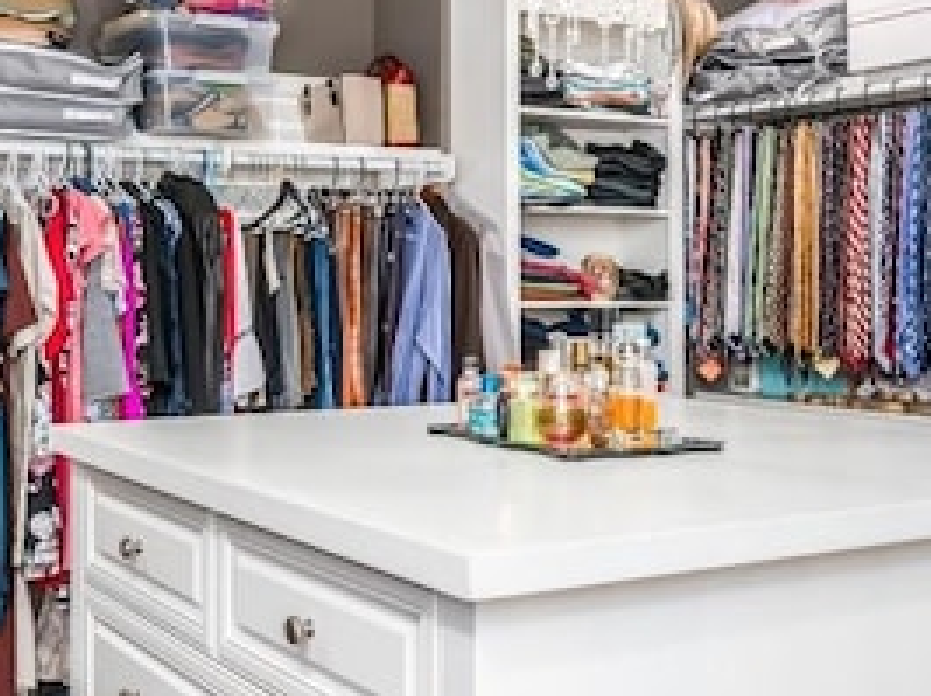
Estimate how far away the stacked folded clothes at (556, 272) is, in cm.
419.1
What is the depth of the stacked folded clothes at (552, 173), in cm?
411.3
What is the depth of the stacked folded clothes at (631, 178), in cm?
431.1
